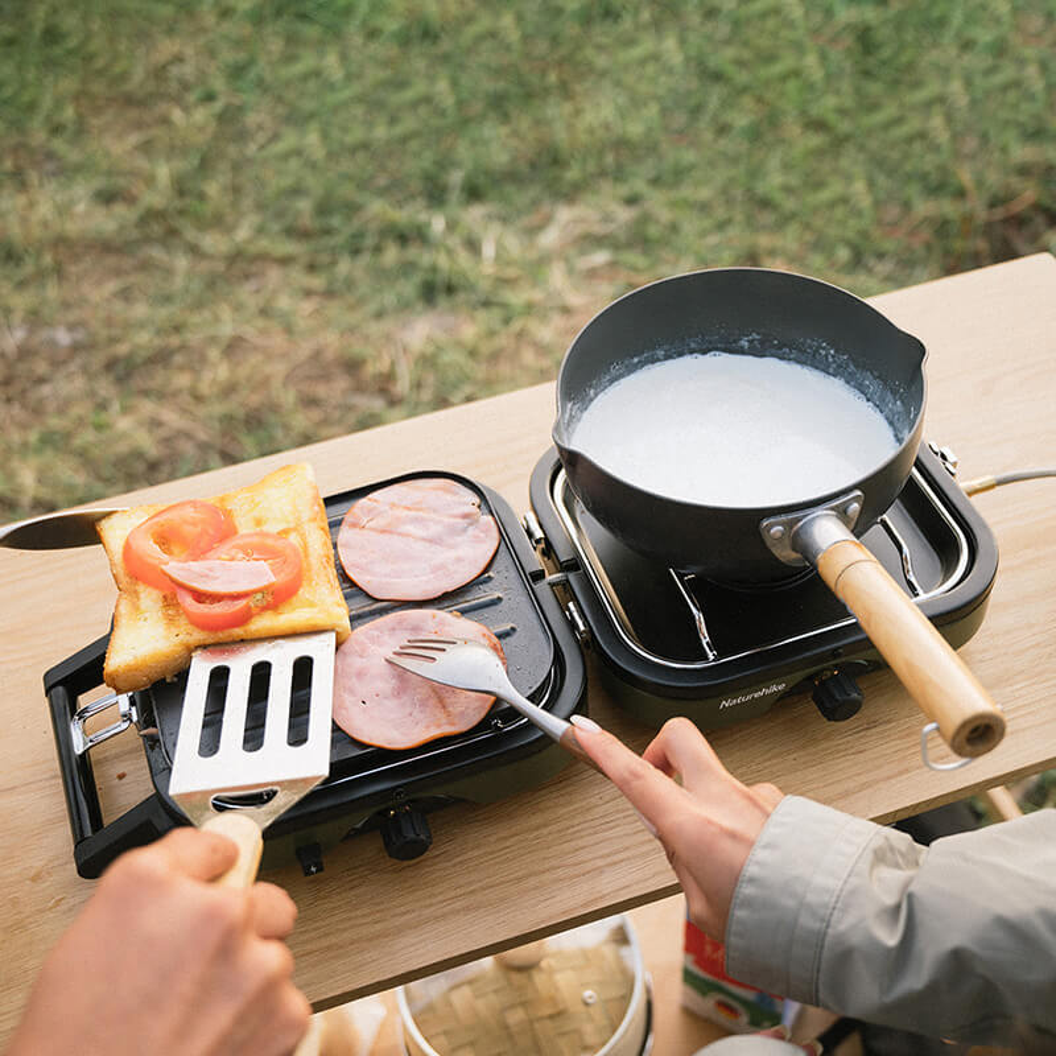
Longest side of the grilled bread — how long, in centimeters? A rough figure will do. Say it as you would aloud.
twelve centimetres
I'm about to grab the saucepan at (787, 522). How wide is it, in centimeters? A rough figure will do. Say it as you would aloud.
sixteen centimetres
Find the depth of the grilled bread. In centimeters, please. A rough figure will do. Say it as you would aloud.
eighty-one centimetres
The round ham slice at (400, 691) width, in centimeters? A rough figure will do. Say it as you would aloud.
eight centimetres
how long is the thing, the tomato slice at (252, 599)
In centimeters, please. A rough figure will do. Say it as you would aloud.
six centimetres
